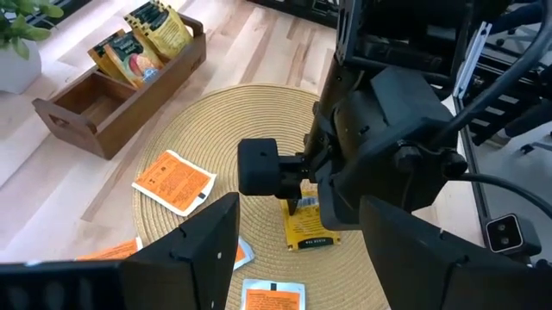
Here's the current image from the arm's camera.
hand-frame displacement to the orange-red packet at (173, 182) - 5.4 inches left, 3.4 inches down, 8.2 inches forward
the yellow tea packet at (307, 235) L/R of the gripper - Right
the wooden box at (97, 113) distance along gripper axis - 10.7 inches
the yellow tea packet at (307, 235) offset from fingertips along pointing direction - 7.2 inches
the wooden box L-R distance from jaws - 10.0 inches left
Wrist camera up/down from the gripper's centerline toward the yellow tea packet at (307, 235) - Down
